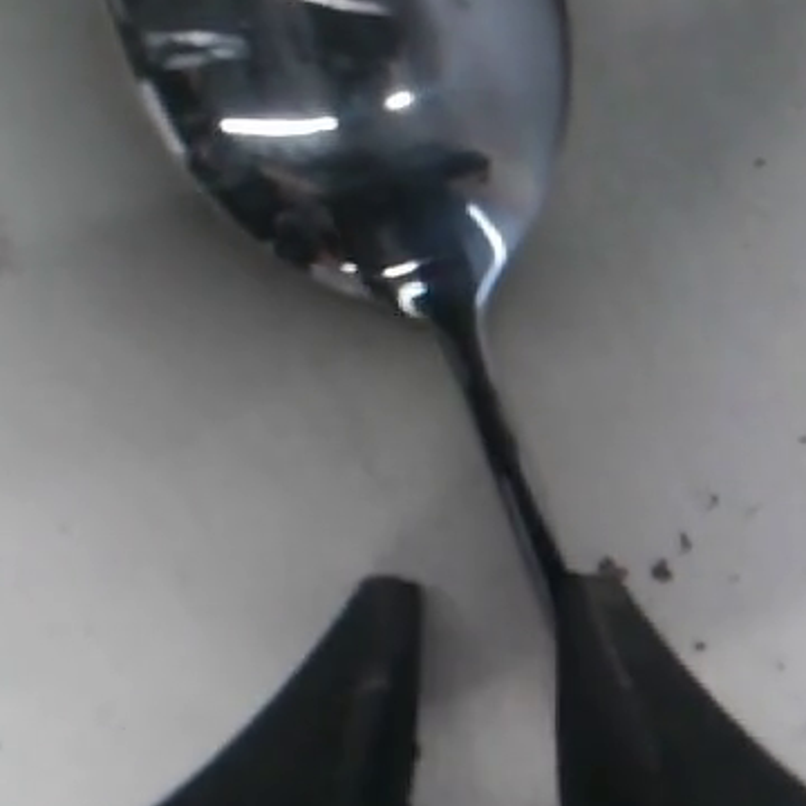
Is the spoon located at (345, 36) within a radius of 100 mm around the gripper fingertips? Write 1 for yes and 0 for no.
1
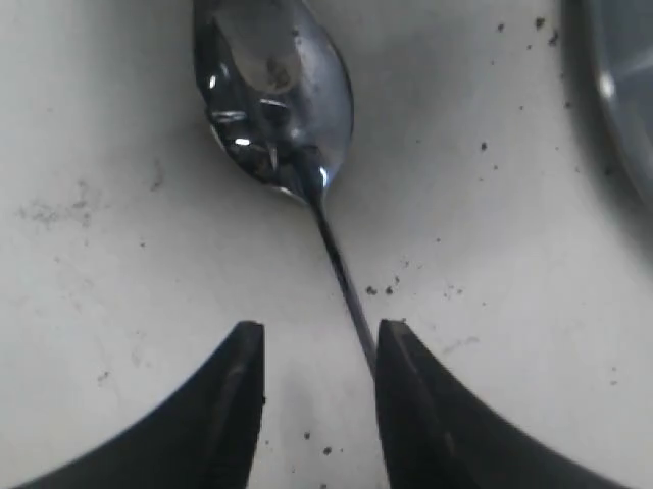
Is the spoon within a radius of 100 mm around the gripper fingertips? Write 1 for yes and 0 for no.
1
